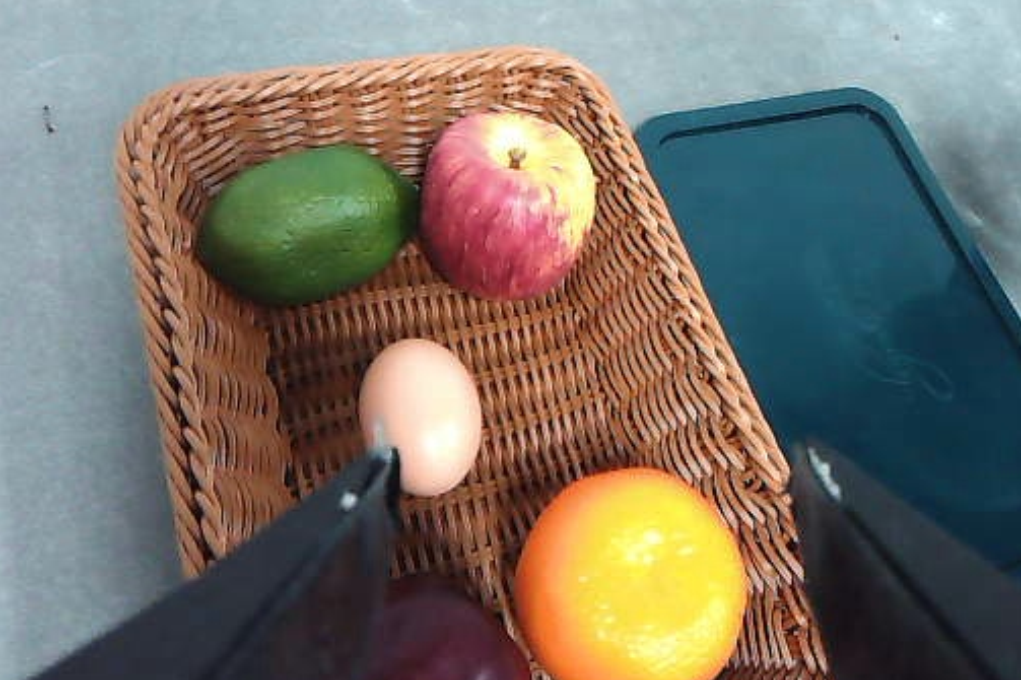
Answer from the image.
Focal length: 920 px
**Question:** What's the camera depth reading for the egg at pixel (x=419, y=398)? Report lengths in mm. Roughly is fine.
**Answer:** 330 millimeters.

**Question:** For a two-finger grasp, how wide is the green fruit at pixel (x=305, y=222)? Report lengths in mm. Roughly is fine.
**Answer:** 55 millimeters.

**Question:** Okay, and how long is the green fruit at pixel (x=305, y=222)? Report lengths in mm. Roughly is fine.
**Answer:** 83 millimeters.

